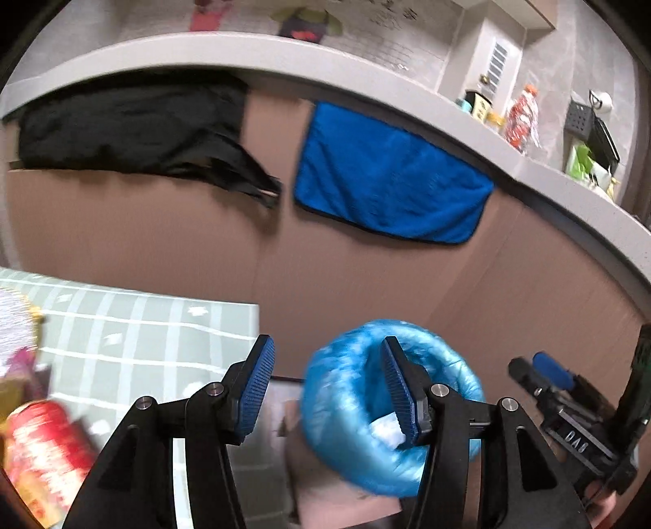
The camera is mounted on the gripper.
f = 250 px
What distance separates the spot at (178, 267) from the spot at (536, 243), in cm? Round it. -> 66 cm.
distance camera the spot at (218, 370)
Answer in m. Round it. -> 0.22 m.
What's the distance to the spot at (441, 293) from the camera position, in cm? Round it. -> 53 cm.
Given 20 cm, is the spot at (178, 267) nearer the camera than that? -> No.
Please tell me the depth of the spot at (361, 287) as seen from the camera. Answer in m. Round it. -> 0.49 m.
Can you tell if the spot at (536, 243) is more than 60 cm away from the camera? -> No.
